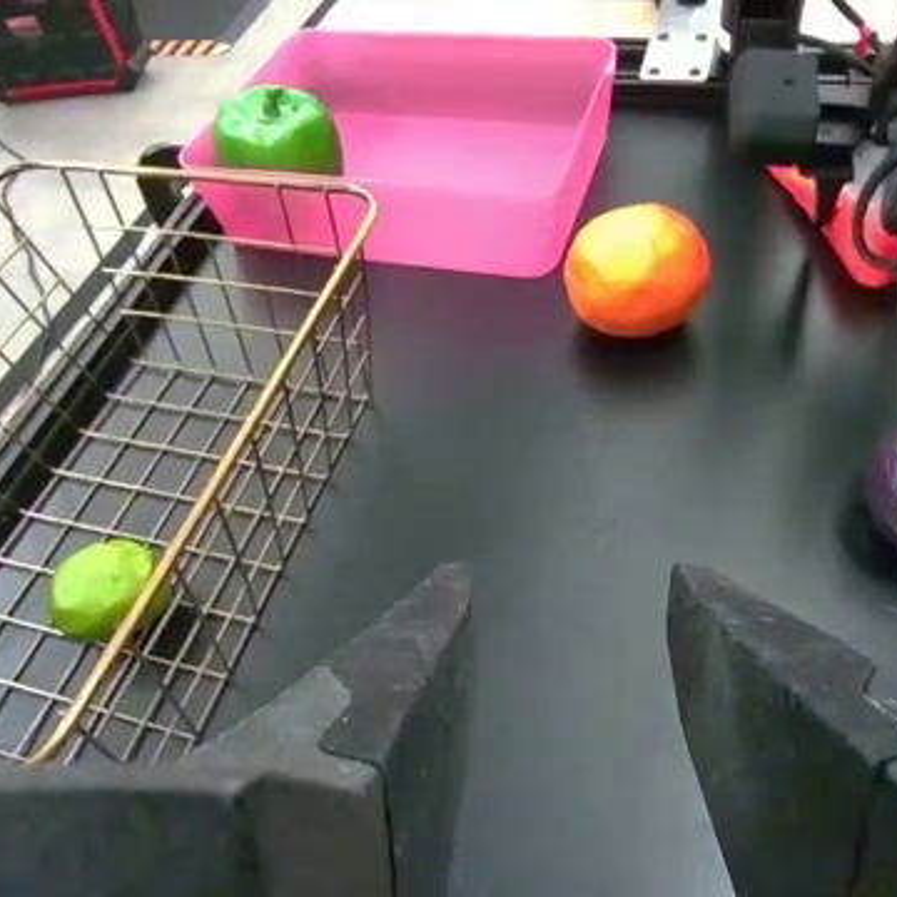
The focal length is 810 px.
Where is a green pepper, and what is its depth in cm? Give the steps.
Pixel: (275, 120)
Endpoints: (215, 123), (337, 133)
Size in pixels = sqrt((337 - 215)^2 + (133 - 123)^2) = 122 px
Real size ≈ 7.7 cm
Depth = focal length * real size / size in pixels = 810 * 7.7 / 122 = 51.1 cm
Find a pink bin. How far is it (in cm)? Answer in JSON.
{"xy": [474, 113], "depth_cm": 61.2}
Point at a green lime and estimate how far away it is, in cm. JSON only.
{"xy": [98, 584], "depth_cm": 35.2}
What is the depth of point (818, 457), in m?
0.403
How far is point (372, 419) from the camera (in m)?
0.452
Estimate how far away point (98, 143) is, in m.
2.445
